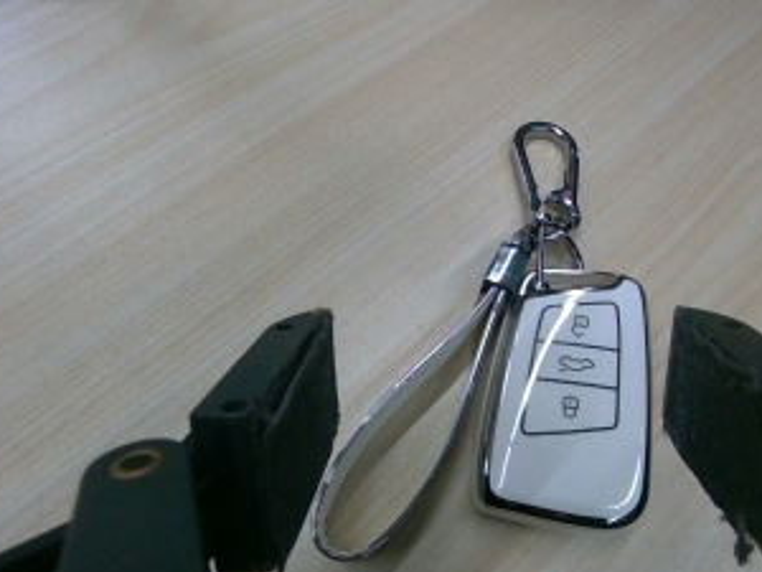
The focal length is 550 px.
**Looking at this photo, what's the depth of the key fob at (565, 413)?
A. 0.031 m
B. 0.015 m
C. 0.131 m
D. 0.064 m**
C

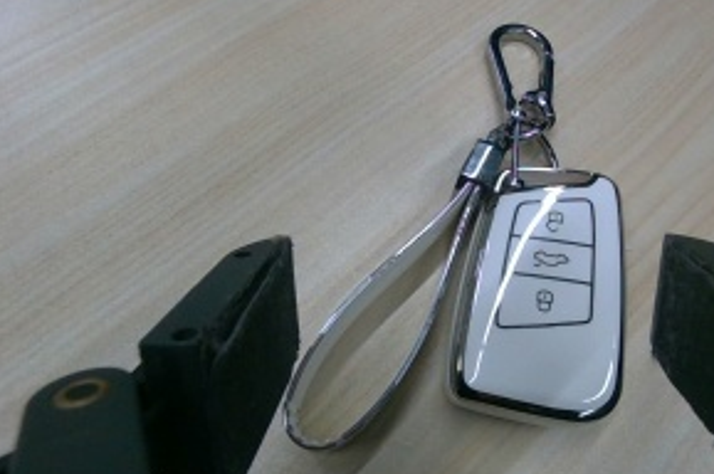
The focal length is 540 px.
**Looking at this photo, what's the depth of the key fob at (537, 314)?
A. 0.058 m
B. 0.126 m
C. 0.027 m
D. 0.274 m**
B

